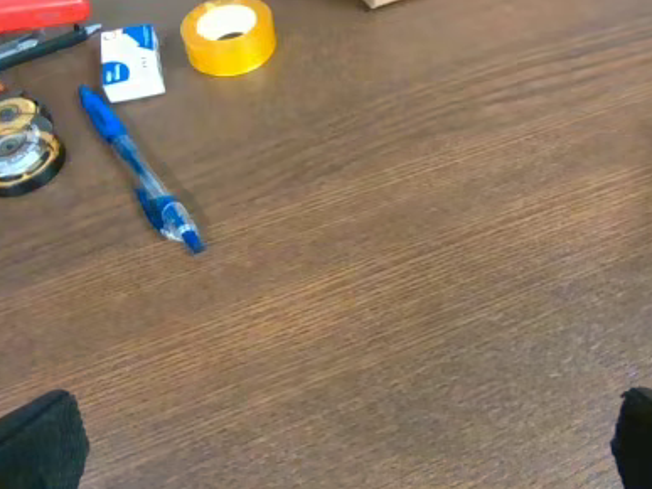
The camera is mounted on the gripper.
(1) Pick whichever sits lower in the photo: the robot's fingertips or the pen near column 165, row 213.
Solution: The robot's fingertips.
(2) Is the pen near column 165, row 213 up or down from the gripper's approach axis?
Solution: Down.
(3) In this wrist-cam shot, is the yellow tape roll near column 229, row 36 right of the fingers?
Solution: No.
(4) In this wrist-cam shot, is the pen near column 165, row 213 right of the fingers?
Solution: No.
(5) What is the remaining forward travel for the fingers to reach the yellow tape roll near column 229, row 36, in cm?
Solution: 26.4cm.
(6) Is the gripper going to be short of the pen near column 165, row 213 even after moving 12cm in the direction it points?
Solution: Yes.
